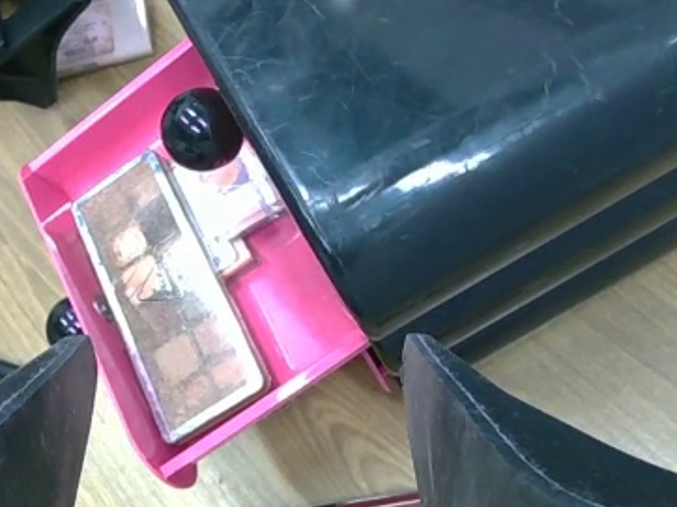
Prompt: What's the camera's distance to the spot at 403,94 (cm)? Tell me briefly.
Response: I'd say 21.6 cm.

Prompt: Give me the range from the camera to the spot at 8,442. I need it in cm. Tell me briefly.
Response: Roughly 9.8 cm.

Prompt: In this picture, how far from the camera is the spot at 45,55 (cm)? Tell me briefly.
Response: Estimated at 41.0 cm.

Prompt: is the spot at 275,388 behind the spot at 346,113 depth-wise
Response: Yes

Prompt: What's the straight distance from the spot at 275,388 over to the spot at 365,193 (cm)? Tell me briefly.
Response: The distance is about 12.3 cm.

Prompt: Tell me if the spot at 365,193 is beyond 9 cm from the camera.
Response: Yes

